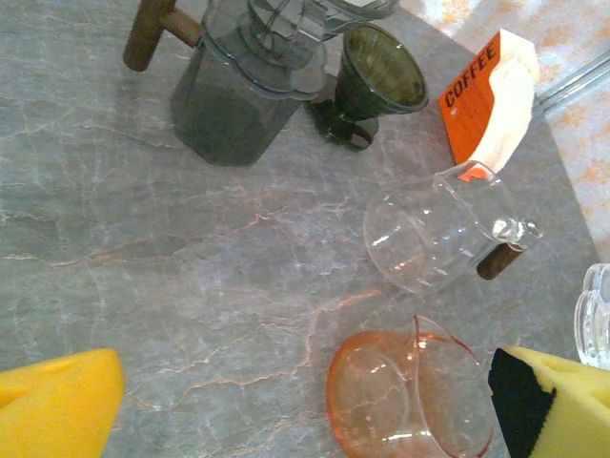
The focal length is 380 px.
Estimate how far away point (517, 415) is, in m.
0.08
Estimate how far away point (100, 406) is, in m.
0.09
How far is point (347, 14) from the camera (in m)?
0.20
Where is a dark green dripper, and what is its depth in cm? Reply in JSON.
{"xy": [350, 107], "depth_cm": 38.1}
